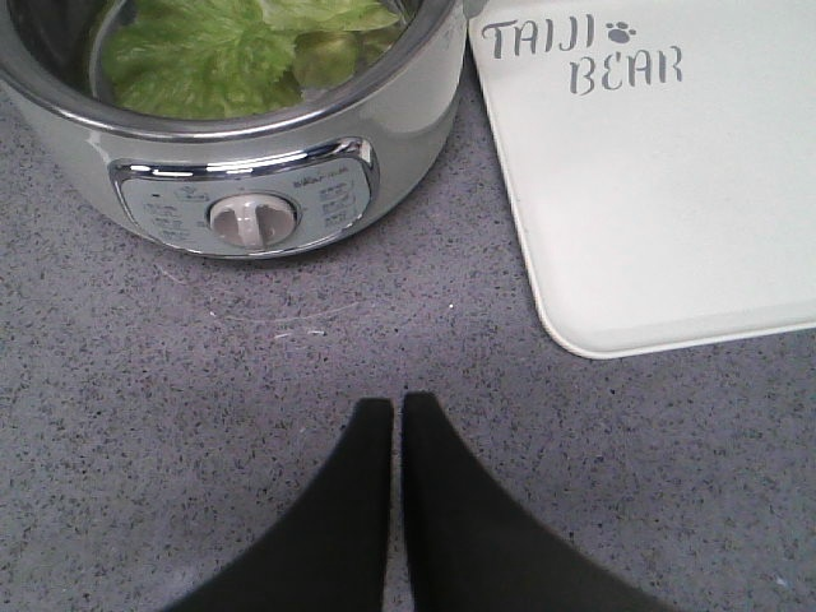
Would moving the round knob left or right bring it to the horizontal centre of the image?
right
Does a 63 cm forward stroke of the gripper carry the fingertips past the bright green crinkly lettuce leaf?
Yes
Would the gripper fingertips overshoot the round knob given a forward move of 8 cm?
No
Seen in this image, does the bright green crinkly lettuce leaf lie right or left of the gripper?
left
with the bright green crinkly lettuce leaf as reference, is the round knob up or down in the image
down
